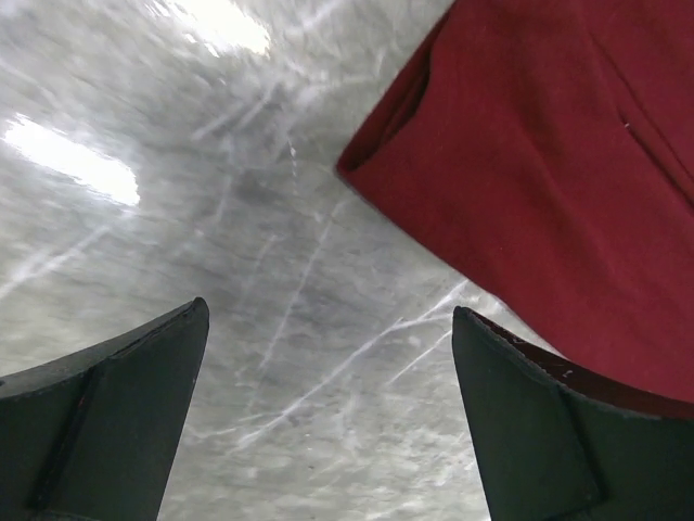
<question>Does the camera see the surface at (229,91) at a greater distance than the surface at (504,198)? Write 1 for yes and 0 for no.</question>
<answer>0</answer>
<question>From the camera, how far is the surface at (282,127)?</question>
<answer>172 millimetres</answer>
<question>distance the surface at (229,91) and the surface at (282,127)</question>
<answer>24 millimetres</answer>
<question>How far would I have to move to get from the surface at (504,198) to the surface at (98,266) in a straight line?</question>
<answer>187 millimetres</answer>
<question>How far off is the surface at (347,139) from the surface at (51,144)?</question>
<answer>112 millimetres</answer>
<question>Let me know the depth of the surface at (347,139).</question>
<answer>181 millimetres</answer>
